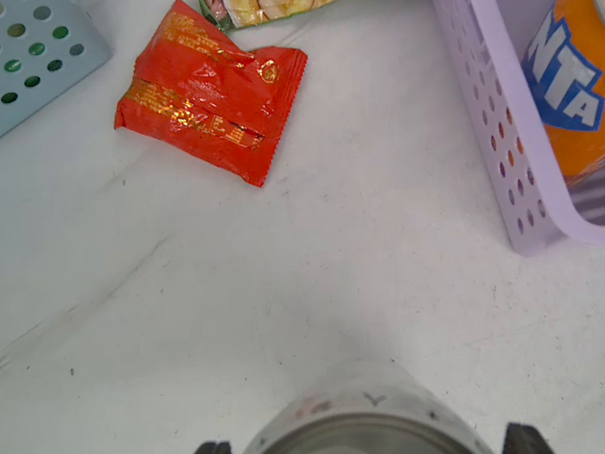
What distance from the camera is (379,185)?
0.254 m

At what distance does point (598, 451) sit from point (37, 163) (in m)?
0.339

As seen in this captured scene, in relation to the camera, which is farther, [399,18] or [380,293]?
[399,18]

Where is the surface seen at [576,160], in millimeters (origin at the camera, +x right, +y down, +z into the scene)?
(127, -29, 195)

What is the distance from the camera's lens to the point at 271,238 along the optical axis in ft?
0.830

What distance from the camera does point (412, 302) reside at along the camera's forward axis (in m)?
0.239

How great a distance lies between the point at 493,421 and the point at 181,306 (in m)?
0.172

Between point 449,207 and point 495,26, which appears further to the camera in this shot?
point 449,207

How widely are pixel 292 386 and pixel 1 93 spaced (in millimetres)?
219

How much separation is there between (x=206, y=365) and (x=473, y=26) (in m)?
0.212

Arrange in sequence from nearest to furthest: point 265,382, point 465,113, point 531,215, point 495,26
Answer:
1. point 495,26
2. point 531,215
3. point 265,382
4. point 465,113

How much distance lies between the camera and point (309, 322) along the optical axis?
9.52 inches

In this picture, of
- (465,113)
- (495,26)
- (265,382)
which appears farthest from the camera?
(465,113)

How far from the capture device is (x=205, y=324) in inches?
9.72

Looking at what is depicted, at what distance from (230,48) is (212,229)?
100mm

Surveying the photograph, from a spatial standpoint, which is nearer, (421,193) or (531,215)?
(531,215)

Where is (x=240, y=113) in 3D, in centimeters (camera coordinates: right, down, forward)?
(-3.4, -6.1, 25.7)

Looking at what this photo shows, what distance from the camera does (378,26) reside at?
0.274 meters

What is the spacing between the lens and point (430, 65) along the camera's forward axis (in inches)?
10.46

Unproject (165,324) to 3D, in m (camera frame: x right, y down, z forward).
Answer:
(-0.072, 0.048, 0.249)

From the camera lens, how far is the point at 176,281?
0.253 meters

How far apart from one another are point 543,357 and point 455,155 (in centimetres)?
11.2

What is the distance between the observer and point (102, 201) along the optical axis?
0.267 meters
